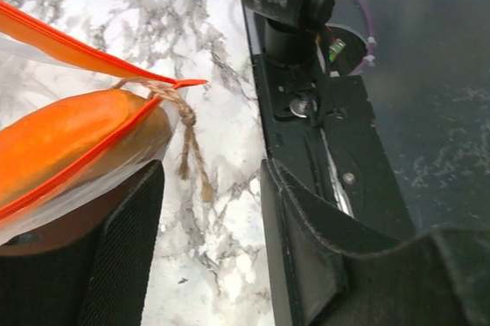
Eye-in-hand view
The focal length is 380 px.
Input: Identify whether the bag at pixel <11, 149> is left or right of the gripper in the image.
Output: Left.
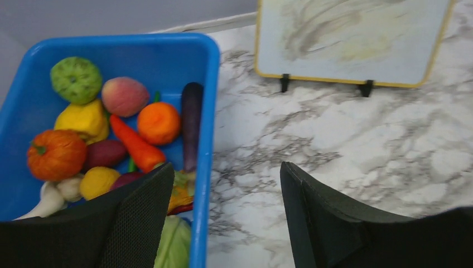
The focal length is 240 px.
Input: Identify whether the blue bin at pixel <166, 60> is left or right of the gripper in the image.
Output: Left.
